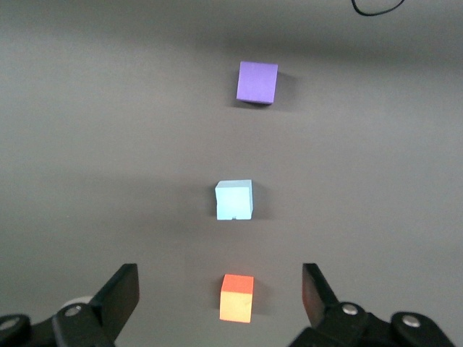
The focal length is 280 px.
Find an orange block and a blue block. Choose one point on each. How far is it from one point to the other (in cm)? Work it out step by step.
Orange block: pixel (236, 287), depth: about 55.1 cm
Blue block: pixel (234, 194), depth: about 48.7 cm
Difference across the image: about 18.8 cm
Depth difference = 55.1 - 48.7 = 6.4 cm
Total distance = sqrt(difference across the image^2 + depth difference^2) = sqrt(18.8^2 + 6.4^2) = 19.9 cm
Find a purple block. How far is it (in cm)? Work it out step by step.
Pixel: (257, 76)
Edges: (254, 102), (259, 63)
Size in pixels = sqrt((259 - 254)^2 + (102 - 63)^2) = 39 px
True size: about 6.2 cm
Distance from the camera = focal length * true size / size in pixels = 280 * 6.2 / 39 = 44.5 cm
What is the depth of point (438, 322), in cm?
56.3
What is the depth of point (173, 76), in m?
0.526
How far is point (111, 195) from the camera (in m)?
0.583
